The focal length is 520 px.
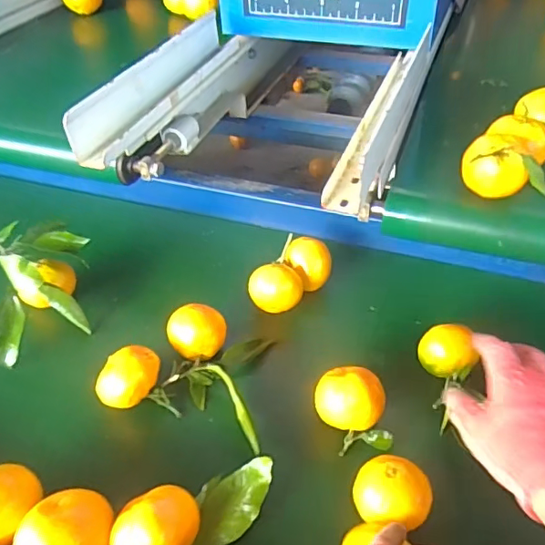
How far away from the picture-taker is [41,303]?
24.12 inches

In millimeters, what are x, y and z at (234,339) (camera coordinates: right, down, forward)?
(-43, 76, 593)

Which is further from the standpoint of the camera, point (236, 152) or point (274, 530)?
point (236, 152)

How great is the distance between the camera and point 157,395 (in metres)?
0.534

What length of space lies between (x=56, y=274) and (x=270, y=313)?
260 millimetres

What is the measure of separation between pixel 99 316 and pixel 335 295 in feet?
0.936

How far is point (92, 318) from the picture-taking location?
616 millimetres

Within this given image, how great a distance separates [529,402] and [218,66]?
55.5 centimetres

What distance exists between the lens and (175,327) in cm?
55.2

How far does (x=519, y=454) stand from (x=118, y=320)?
444 millimetres

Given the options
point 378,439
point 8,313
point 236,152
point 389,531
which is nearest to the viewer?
point 389,531

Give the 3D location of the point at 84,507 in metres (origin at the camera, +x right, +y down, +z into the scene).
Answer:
(-0.149, 0.186, 0.415)

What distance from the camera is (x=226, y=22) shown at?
0.769 meters

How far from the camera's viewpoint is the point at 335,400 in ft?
1.598

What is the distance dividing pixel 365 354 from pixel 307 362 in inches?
2.71

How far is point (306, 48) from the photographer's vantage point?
3.282ft

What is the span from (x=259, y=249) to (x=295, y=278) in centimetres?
12.9

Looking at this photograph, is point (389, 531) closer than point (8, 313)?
Yes

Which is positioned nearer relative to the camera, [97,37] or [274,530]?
[274,530]

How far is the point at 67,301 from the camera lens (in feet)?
1.981

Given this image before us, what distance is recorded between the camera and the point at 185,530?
0.411 meters

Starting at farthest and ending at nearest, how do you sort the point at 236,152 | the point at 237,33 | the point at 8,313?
the point at 236,152 → the point at 237,33 → the point at 8,313

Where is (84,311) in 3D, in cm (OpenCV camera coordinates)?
(-22.3, 4.6, 62.1)
